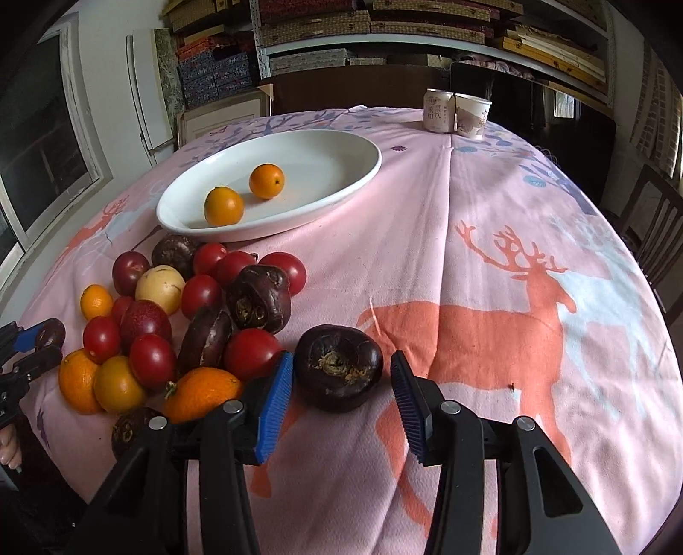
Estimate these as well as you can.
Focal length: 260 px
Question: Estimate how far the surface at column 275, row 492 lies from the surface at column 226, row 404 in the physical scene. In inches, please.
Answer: 2.0 in.

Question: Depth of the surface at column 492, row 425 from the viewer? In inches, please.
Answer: 2.6 in.

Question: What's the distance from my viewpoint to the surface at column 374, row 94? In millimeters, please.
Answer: 978 mm.

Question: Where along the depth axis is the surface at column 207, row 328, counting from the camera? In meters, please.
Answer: 0.118 m.

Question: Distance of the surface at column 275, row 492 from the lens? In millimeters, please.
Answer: 87 mm.

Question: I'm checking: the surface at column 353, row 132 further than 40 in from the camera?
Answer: No.

